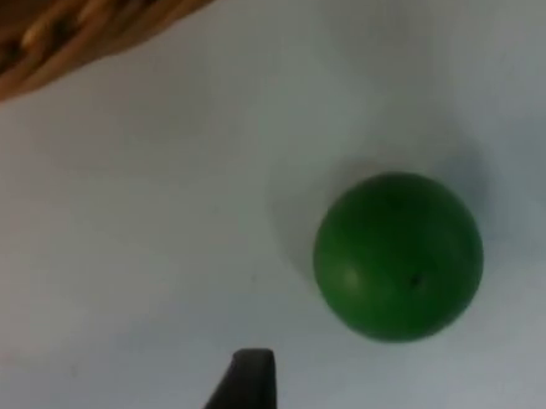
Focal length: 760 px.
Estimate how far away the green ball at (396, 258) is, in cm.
19.1
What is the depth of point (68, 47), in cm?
15.9
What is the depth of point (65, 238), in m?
0.22
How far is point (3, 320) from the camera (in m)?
0.22
